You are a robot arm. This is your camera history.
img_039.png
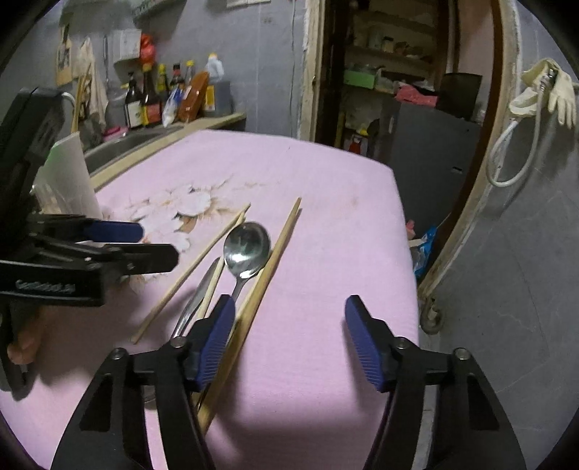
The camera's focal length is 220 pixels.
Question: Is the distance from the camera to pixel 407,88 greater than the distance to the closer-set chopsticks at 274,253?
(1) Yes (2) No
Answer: 1

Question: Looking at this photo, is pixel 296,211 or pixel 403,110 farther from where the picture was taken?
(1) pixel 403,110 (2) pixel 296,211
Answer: 1

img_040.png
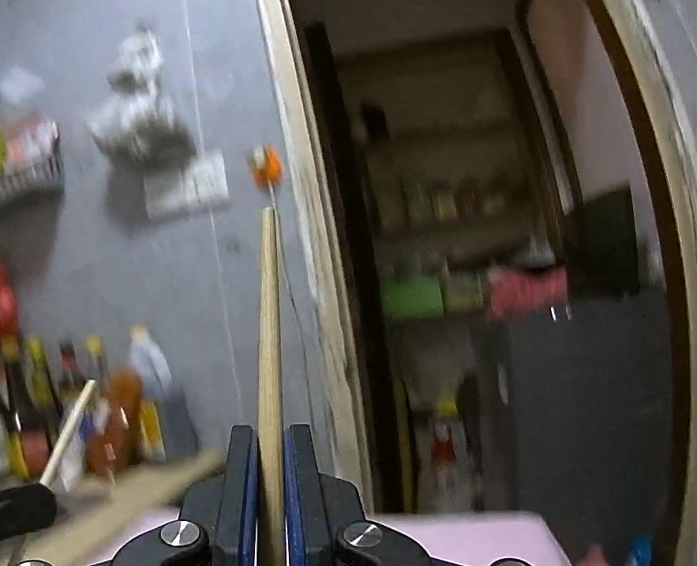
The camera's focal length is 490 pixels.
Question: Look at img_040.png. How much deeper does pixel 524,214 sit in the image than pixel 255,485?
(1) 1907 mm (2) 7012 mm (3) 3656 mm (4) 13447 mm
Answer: 1

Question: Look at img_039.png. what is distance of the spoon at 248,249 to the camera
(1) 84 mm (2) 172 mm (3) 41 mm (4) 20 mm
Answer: 2

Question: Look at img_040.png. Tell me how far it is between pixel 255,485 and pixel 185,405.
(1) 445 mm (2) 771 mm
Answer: 2

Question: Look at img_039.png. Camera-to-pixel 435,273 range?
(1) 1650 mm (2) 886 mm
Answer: 2

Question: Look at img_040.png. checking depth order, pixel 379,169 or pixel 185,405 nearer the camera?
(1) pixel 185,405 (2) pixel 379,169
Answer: 1

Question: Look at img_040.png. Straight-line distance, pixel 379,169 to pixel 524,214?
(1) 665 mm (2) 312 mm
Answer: 1

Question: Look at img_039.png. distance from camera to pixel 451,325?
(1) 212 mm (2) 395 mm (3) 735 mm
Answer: 3

